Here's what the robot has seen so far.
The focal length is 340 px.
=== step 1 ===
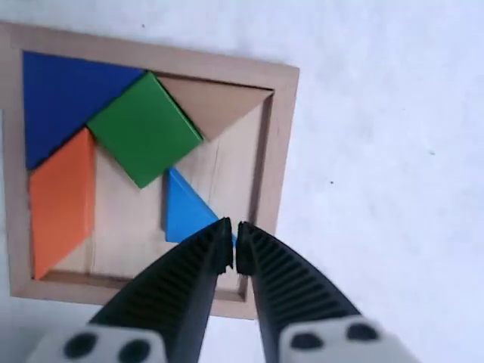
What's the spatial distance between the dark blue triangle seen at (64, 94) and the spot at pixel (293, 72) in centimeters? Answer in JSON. {"answer_cm": 9.5}
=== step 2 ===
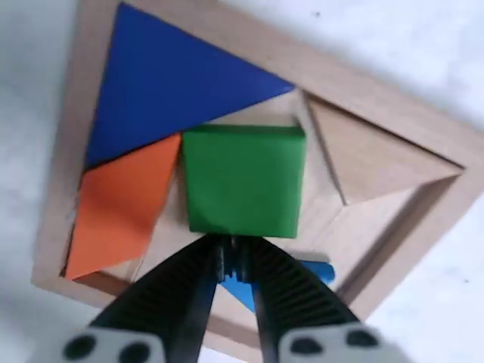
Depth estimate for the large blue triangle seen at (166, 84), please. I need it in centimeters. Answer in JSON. {"answer_cm": 9.3}
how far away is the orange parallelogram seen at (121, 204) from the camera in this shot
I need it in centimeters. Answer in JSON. {"answer_cm": 11.2}
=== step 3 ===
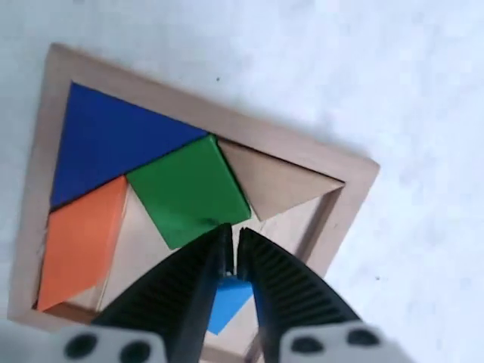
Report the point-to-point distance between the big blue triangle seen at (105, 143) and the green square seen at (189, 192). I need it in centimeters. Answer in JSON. {"answer_cm": 3.4}
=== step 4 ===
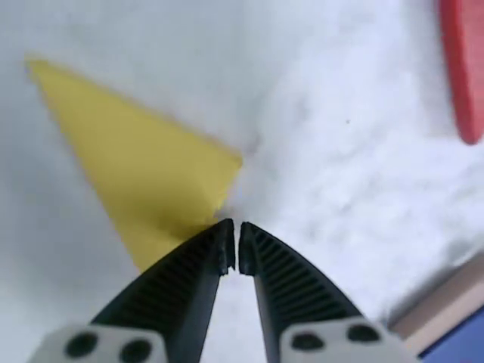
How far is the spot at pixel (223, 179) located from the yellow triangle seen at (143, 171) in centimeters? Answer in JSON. {"answer_cm": 2.9}
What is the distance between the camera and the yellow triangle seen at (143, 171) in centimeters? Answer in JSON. {"answer_cm": 12.3}
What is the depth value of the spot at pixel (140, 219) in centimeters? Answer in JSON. {"answer_cm": 13.1}
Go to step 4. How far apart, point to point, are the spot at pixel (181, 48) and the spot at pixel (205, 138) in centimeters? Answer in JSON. {"answer_cm": 3.0}
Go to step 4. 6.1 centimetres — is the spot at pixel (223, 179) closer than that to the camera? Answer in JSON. {"answer": false}
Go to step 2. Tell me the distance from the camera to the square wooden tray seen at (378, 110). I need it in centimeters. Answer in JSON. {"answer_cm": 9.0}
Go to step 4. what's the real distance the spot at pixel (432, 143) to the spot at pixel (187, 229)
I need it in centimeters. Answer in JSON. {"answer_cm": 9.1}
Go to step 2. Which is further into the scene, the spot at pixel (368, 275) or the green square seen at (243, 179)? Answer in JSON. {"answer": "spot at pixel (368, 275)"}
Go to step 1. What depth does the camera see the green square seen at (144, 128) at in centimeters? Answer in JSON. {"answer_cm": 14.4}
